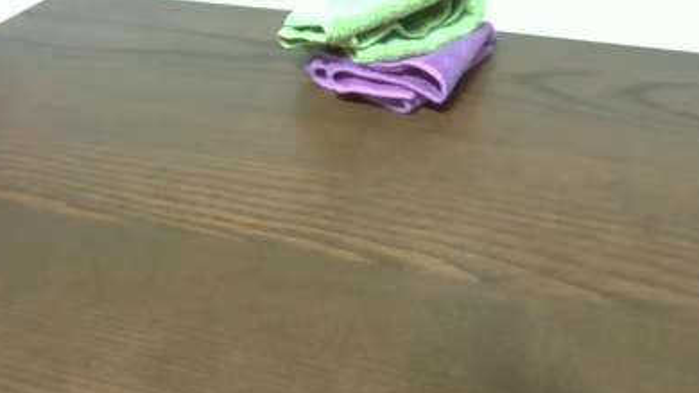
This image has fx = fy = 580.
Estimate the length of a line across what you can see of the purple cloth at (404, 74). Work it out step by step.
Physical span: about 12.8 cm
Edges: (329, 89), (479, 61)
Apparent span = sqrt((479 - 329)^2 + (89 - 61)^2) = 153 px
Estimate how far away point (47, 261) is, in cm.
33.3
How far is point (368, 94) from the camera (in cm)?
44.5
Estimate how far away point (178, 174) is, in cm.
39.5
